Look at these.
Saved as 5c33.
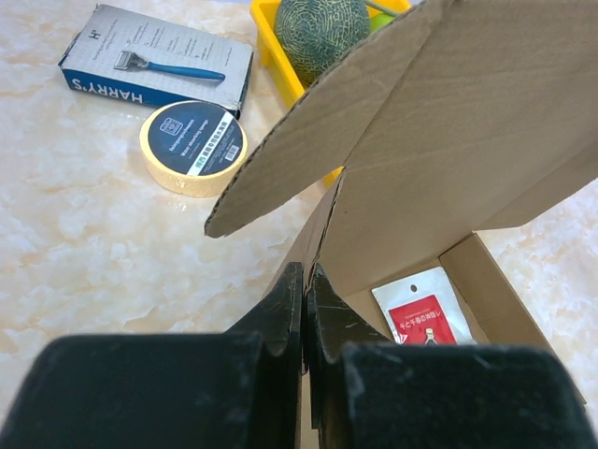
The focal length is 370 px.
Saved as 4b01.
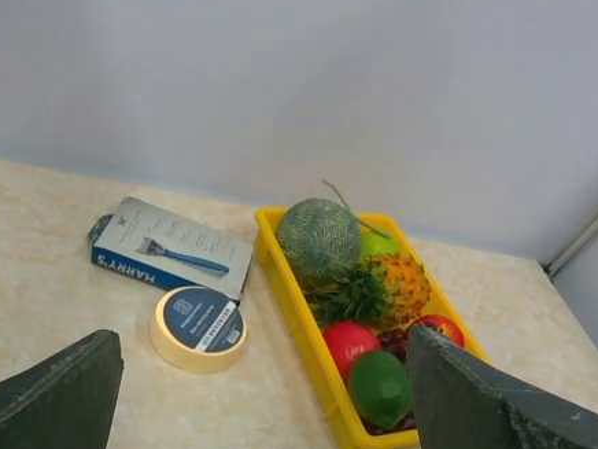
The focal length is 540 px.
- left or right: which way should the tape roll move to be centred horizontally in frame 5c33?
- Right
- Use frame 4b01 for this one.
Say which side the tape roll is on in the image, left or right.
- Left
